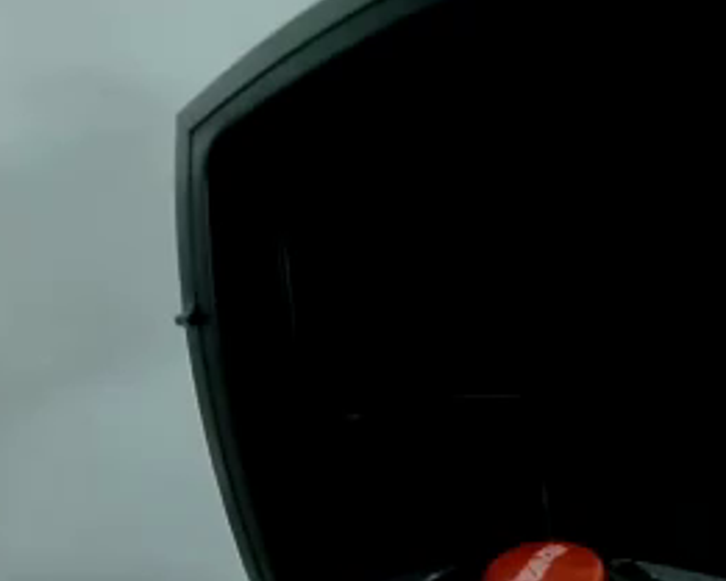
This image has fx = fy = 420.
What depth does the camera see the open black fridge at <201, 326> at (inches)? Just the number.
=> 8.5
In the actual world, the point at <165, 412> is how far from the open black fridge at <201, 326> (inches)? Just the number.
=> 13.9
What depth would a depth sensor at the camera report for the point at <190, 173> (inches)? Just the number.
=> 8.8
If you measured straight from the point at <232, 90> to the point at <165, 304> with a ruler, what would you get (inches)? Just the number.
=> 15.1
